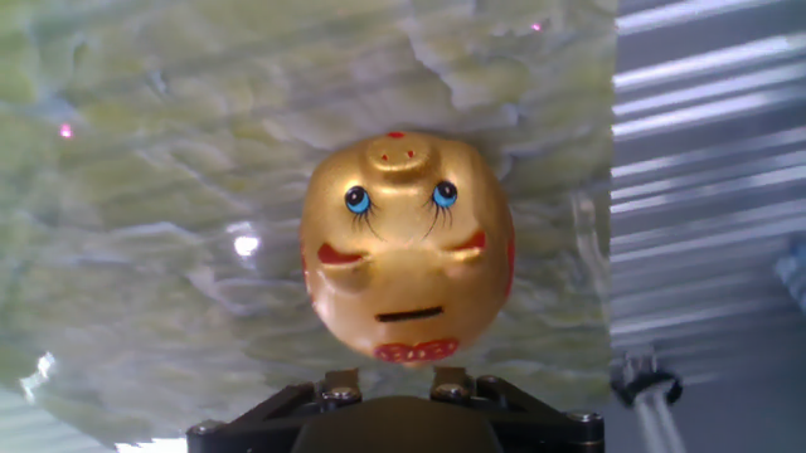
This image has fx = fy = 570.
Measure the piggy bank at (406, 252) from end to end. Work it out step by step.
Physical size ≈ 13.3 cm
Opposite edges: (406, 132), (406, 363)
Size in the image = 363 − 132 = 231 px
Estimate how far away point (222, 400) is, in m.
0.624
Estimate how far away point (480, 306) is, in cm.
31.2
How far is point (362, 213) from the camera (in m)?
0.293
